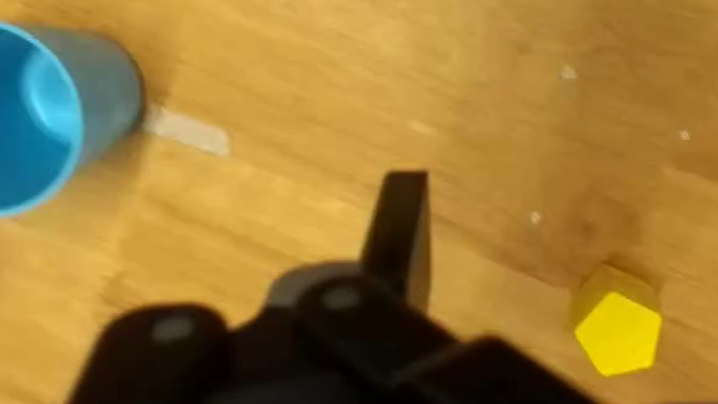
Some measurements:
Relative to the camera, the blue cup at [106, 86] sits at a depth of 411mm.
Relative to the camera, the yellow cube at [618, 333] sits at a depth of 403mm.
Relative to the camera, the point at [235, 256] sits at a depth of 470mm.
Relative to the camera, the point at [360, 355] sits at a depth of 105mm.
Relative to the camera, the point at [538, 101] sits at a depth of 422mm.
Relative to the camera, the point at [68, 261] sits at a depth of 487mm.
